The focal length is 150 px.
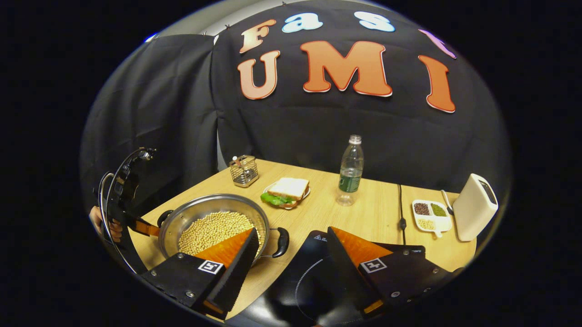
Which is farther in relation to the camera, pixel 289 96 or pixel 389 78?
pixel 289 96

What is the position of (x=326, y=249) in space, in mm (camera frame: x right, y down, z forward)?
(67, 185, 237)

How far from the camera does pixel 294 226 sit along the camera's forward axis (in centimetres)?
36.8

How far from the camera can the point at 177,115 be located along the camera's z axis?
571mm

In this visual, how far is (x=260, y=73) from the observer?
0.557m

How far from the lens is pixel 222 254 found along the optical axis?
8.3 centimetres

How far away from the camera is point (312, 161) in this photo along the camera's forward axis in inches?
28.14

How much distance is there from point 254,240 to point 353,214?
1.145 ft

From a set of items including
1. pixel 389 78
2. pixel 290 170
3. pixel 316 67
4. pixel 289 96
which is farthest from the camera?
pixel 290 170

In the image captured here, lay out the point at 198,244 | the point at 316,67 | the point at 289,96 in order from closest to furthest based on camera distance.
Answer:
the point at 198,244
the point at 316,67
the point at 289,96

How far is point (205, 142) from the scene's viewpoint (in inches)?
30.28

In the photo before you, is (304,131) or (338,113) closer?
(338,113)

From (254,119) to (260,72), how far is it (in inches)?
11.79

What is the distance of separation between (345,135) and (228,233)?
580mm

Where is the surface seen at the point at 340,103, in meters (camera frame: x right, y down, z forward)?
(0.195, -0.286, 0.508)

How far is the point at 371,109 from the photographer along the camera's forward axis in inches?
18.19

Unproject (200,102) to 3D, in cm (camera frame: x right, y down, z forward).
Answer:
(-54.1, -43.3, 65.5)

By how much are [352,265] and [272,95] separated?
28.54 inches

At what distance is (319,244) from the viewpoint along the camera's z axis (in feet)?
0.824

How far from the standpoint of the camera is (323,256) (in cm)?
22.0

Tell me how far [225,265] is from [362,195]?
1.636 feet

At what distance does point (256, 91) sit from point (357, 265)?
0.783 m

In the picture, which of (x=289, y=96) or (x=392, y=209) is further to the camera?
(x=289, y=96)
